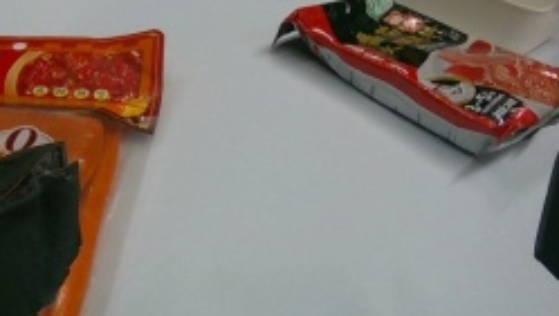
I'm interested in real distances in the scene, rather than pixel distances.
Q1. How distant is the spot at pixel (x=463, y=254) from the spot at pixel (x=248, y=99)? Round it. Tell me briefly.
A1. About 16 cm.

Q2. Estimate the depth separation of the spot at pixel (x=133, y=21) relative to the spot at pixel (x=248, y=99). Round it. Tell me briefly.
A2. Roughly 7 cm.

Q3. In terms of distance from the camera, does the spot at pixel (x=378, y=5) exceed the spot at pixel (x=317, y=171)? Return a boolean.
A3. True

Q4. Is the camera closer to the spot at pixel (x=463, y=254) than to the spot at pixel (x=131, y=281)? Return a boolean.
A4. False

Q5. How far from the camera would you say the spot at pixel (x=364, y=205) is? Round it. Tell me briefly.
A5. Roughly 26 cm from the viewpoint.

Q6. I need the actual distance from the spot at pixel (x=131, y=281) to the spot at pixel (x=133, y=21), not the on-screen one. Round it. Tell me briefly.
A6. roughly 26 cm

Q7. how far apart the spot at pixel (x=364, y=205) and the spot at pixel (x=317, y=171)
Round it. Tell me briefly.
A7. Approximately 3 cm.

